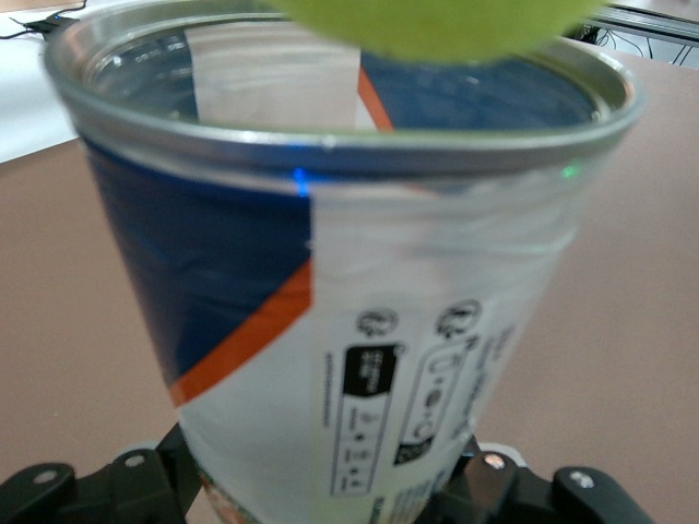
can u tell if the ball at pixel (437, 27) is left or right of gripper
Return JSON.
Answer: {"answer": "right"}
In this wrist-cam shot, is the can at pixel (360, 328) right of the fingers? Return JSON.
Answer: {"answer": true}
